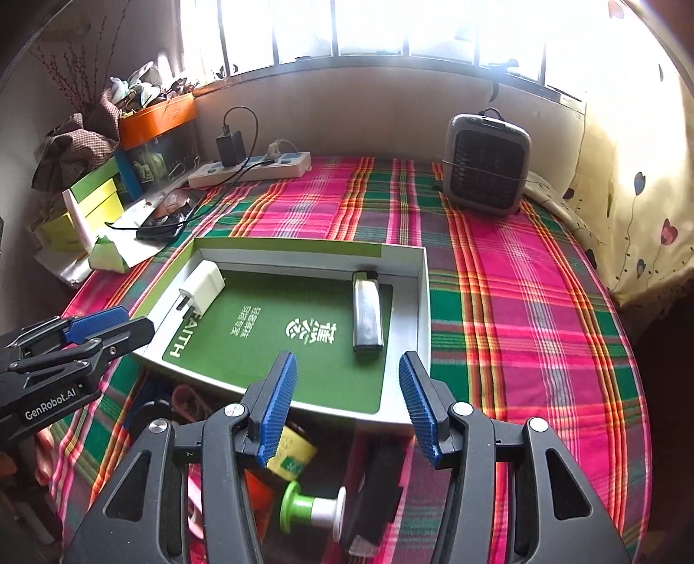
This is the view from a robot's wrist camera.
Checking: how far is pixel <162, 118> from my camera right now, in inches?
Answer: About 15.7 in from the camera.
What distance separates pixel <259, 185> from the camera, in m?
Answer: That's 0.427 m.
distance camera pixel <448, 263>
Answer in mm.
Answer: It's about 258 mm away.
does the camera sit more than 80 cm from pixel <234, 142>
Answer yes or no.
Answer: No.
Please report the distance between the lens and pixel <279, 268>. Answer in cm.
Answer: Approximately 26.1 cm.
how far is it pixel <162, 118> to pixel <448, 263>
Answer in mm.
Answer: Best guess: 647 mm.
